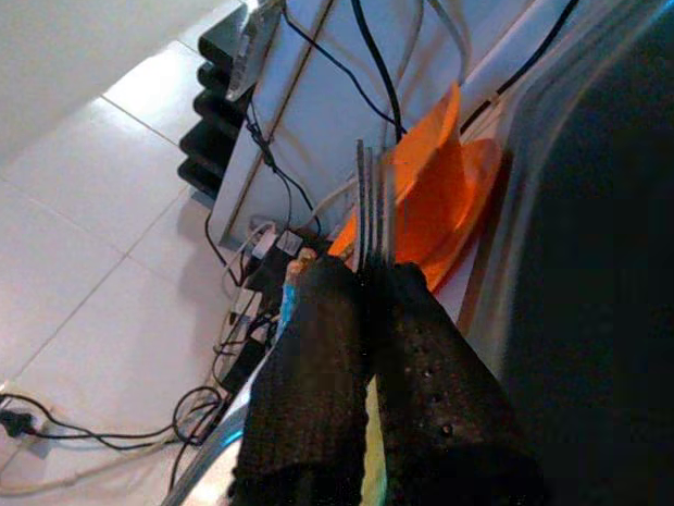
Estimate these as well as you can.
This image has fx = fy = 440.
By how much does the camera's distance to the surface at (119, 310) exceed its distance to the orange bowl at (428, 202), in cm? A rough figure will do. 48
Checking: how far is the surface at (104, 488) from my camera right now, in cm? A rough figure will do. 69
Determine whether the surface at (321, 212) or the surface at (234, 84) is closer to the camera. surface at (234, 84)
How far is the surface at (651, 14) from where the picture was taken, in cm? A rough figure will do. 27
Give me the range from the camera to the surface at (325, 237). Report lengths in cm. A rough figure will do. 72
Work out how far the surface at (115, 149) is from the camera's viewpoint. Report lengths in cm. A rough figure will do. 89
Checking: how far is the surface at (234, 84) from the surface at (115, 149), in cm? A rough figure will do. 53
